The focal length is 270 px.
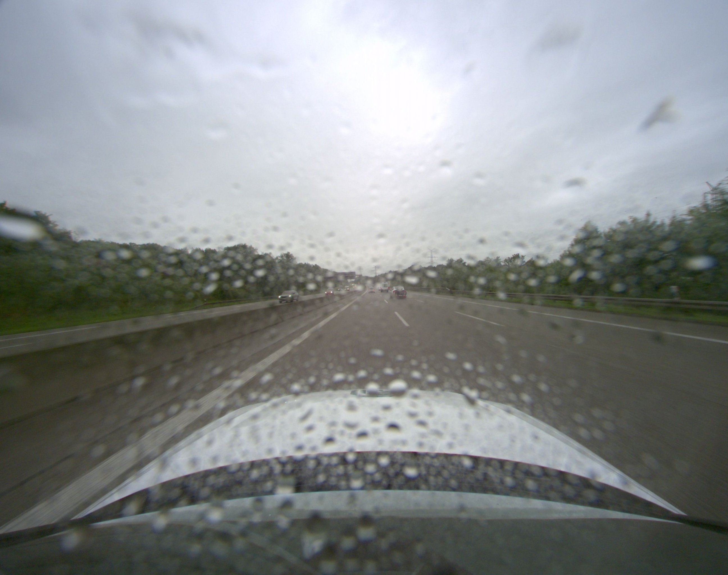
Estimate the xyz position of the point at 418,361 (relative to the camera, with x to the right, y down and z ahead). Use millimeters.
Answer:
(1005, 1532, 5588)

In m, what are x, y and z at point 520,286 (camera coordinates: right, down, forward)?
(16.71, 0.06, 30.14)

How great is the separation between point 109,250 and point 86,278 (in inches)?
460

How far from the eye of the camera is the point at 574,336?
7804 millimetres

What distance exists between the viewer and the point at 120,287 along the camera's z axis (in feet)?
98.9

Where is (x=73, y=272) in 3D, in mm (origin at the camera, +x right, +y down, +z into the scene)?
(-28136, -1283, 25886)

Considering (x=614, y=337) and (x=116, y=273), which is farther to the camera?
(x=116, y=273)

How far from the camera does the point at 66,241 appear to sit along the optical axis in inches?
1348

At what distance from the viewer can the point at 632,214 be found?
18.4m

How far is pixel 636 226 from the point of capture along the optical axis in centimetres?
1792

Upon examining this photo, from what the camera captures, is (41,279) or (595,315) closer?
(595,315)

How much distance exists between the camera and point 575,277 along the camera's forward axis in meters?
22.8

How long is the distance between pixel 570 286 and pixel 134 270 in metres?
46.3

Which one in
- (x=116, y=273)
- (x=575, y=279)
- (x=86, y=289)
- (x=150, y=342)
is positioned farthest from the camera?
(x=116, y=273)

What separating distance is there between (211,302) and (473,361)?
47256 millimetres

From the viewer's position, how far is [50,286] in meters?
23.6

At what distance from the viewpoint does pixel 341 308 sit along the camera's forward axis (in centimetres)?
1955

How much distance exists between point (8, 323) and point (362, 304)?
25.5 metres

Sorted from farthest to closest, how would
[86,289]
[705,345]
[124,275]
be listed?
[124,275], [86,289], [705,345]

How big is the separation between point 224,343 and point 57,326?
21.0 metres

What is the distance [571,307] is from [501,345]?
13.0 meters

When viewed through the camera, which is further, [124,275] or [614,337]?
[124,275]

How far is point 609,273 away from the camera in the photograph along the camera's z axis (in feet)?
60.0
